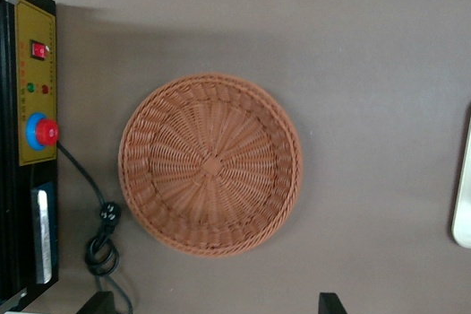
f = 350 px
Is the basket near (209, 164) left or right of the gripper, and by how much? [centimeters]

Roughly 4.4 centimeters left.

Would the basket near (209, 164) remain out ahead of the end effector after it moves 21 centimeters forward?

Yes.

